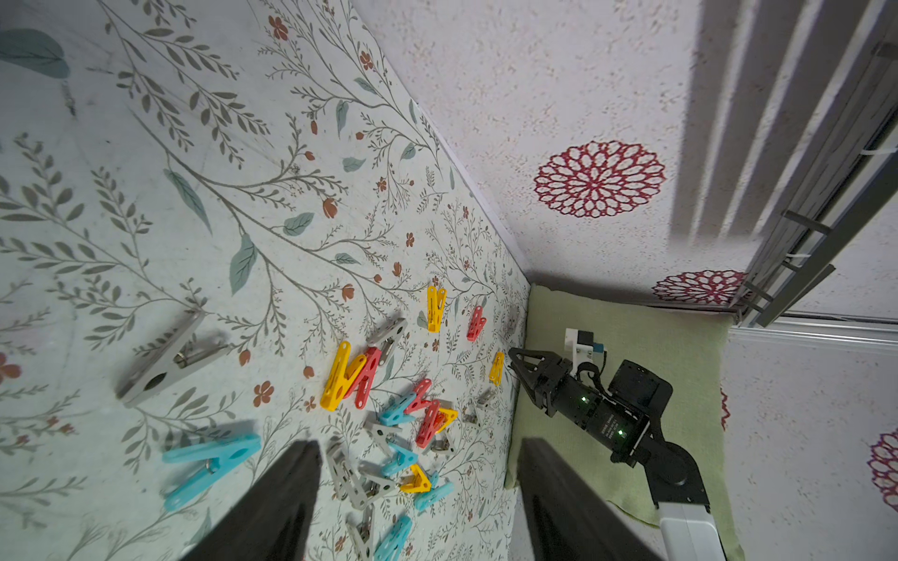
Query: Which side of the grey clothespin at (170,367), left or right from the camera's view, is nearer to the teal clothespin at (407,456) for a hand to reach in?
Result: Right.
Query: If the teal clothespin at (407,456) were packed so it is in the same image column as the grey clothespin at (170,367), would that mean pushing it right?
Result: No.
Query: A scanner reads this picture one horizontal line at a time, beginning with the bottom line. Which of the teal-blue clothespin at (222,454) or the grey clothespin at (170,367) does it reach first?
Result: The teal-blue clothespin.
Query: Of the statements the teal clothespin at (407,456) is nearer or the grey clothespin at (170,367) is nearer, regarding closeness to the lens, which one is an error?
Result: The teal clothespin is nearer.
